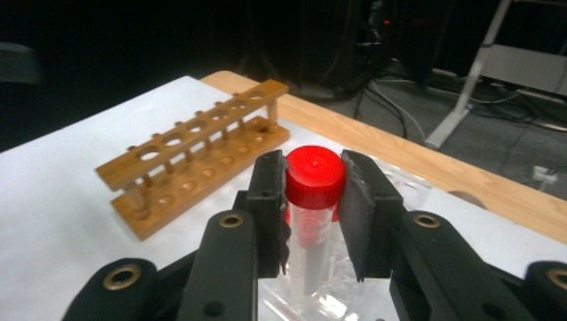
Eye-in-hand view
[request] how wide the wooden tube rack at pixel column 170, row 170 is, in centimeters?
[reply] approximately 8.8 centimetres
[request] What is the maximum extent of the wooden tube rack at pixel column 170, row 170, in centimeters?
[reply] approximately 23.3 centimetres
